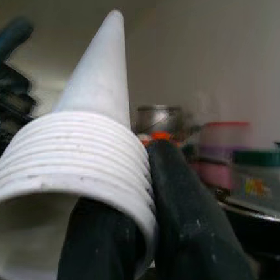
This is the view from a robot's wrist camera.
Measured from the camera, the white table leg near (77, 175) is two inches away.
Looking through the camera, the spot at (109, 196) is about two inches away.
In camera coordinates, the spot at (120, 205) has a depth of two inches.
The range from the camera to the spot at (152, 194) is three inches.
